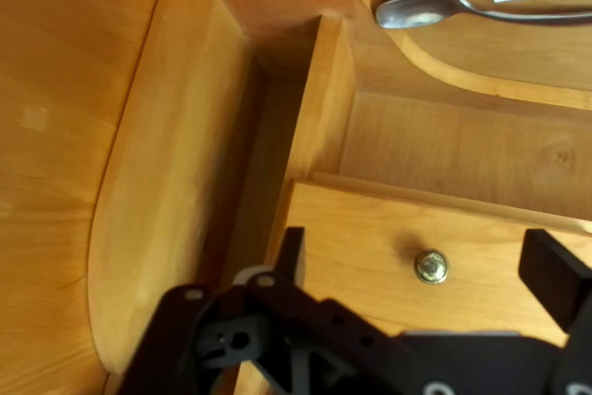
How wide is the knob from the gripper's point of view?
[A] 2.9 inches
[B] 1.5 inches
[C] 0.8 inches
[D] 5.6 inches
[C]
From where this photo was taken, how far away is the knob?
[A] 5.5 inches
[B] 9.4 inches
[B]
